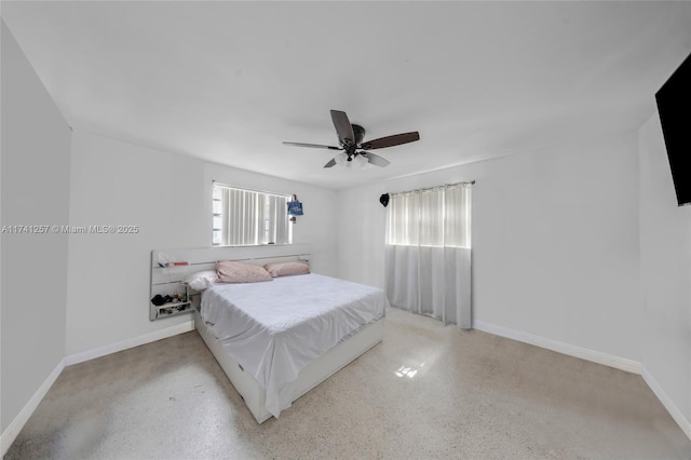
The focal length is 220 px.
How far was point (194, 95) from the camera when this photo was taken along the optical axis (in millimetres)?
1723

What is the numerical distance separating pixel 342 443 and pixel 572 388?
7.08ft

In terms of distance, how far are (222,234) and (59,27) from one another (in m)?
2.62

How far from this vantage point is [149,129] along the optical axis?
7.51 feet

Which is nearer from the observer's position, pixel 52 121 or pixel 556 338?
pixel 52 121

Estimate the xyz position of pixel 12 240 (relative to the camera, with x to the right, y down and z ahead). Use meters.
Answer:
(-2.07, 0.06, 1.39)

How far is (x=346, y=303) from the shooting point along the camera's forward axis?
236 centimetres

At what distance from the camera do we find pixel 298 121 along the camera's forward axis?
2.07 meters

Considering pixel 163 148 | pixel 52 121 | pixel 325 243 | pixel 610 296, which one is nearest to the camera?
pixel 52 121

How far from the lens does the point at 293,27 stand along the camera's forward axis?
1.16 metres

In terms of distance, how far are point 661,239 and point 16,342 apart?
16.2ft

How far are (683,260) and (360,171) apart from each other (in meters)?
3.29

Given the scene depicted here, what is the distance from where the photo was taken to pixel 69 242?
2346mm

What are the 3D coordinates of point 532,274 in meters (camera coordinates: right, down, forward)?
(2.37, 0.57, 2.83)

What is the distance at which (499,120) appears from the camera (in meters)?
2.09

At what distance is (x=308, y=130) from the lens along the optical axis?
7.30ft

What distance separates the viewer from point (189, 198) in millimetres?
3156

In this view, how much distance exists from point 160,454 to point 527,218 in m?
4.09

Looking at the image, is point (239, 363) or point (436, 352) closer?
point (239, 363)

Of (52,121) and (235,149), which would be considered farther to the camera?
(235,149)

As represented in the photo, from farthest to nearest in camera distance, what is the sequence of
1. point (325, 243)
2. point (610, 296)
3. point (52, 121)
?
point (325, 243)
point (610, 296)
point (52, 121)

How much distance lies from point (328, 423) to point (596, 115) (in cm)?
342

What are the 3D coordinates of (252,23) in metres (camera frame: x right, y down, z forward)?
(-0.47, -1.05, 1.14)
